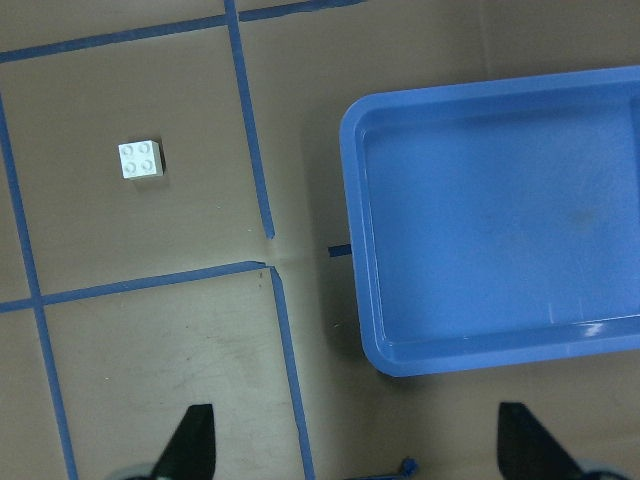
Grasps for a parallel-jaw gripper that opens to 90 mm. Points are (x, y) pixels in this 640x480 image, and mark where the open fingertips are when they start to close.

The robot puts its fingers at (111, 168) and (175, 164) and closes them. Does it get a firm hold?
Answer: Yes

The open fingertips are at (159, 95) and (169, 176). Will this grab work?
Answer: No

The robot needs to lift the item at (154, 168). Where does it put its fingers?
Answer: [[114, 165], [171, 156]]

